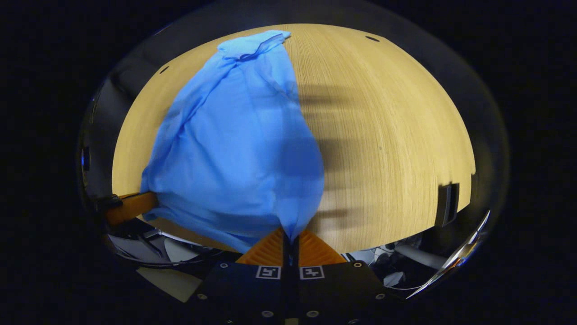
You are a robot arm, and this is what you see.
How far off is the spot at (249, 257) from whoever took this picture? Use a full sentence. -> The range from the camera to the spot at (249, 257) is 8.5 centimetres.
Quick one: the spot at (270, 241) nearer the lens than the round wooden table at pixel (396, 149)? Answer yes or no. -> yes
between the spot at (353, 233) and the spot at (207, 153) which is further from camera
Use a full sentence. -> Of the spot at (353, 233) and the spot at (207, 153), the one sitting further away is the spot at (207, 153).
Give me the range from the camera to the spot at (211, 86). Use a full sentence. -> The spot at (211, 86) has a depth from the camera of 17.7 centimetres.
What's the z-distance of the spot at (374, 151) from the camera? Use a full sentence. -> The spot at (374, 151) appears at a camera distance of 15.1 centimetres.
